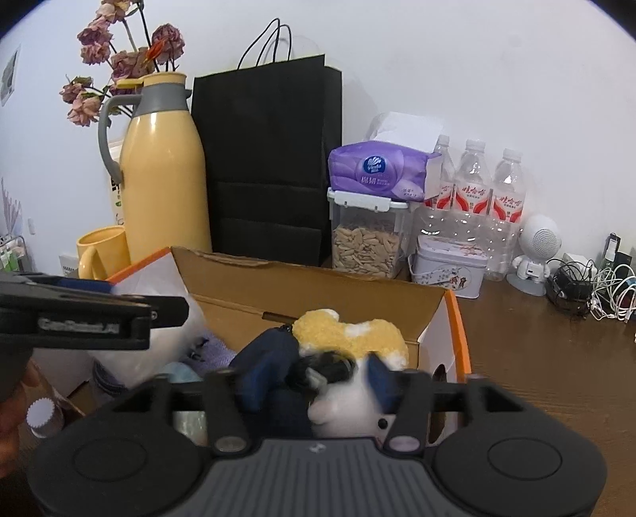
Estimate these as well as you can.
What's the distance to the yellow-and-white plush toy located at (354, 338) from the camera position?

21.6 cm

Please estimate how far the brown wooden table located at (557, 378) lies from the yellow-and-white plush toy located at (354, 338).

24.6 cm

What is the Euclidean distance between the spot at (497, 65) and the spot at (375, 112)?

24.6 cm

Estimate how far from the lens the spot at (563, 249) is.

41.6 cm

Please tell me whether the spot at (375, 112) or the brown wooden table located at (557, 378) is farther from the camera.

the spot at (375, 112)

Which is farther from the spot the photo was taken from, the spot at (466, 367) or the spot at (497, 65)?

the spot at (497, 65)

